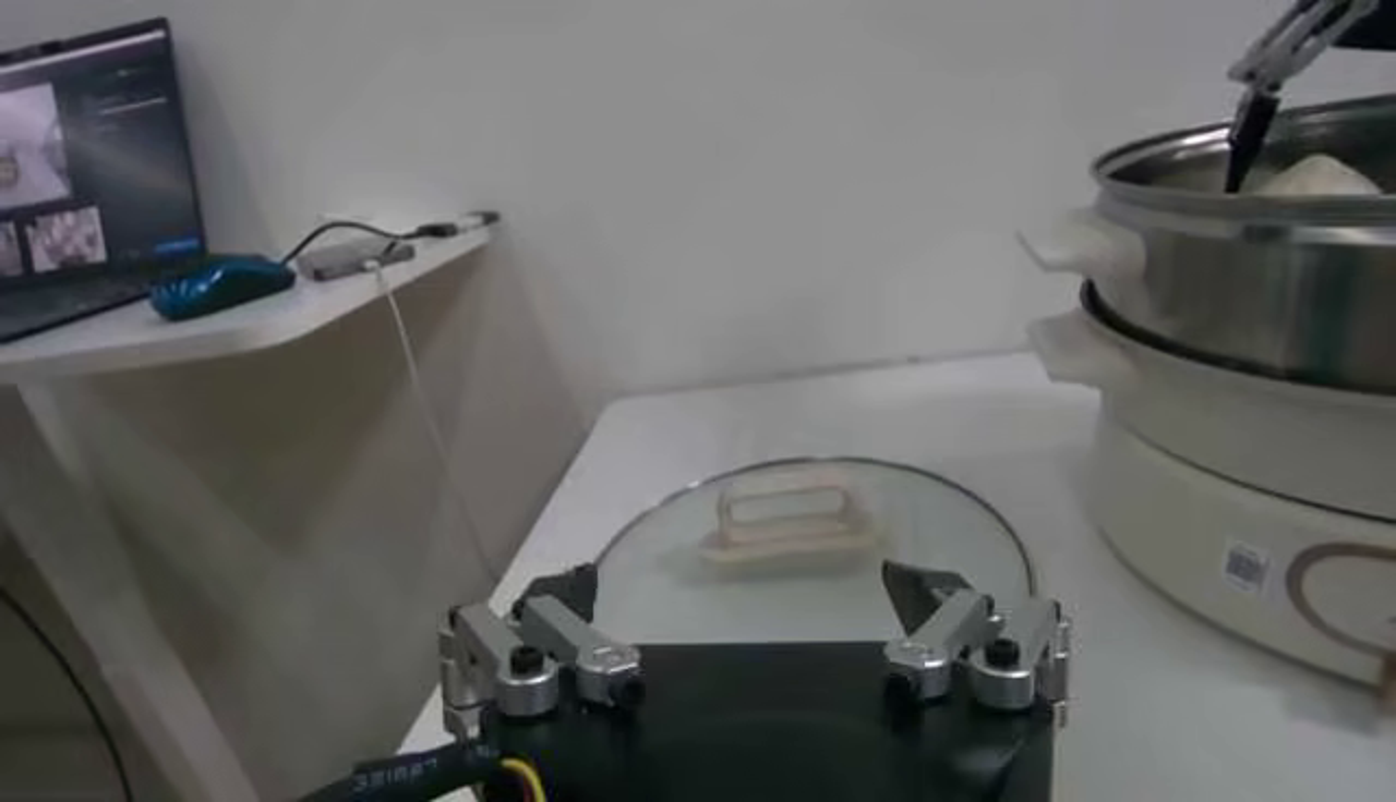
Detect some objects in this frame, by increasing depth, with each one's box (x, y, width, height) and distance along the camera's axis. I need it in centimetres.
1. glass pot lid: [595, 458, 439, 185], 44.2 cm
2. blue computer mouse: [151, 257, 146, 63], 52.5 cm
3. black laptop: [0, 20, 207, 322], 77.5 cm

